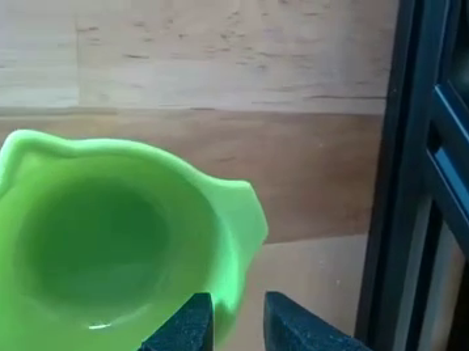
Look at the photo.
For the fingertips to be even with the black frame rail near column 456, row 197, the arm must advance 3.1 centimeters.
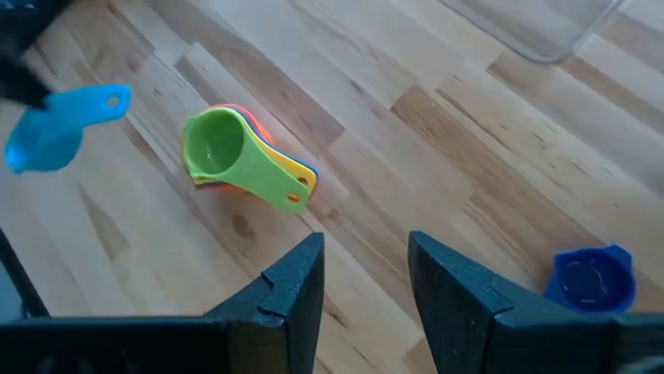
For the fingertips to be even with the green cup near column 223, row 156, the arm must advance 22.8 centimeters.
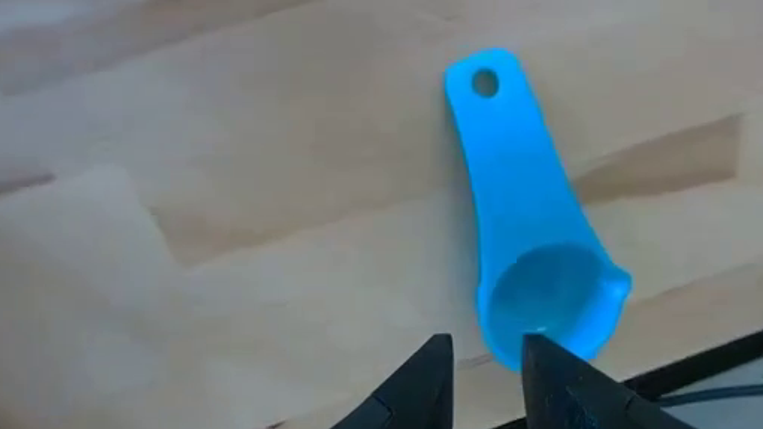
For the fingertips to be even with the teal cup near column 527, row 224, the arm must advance 8.3 centimeters.
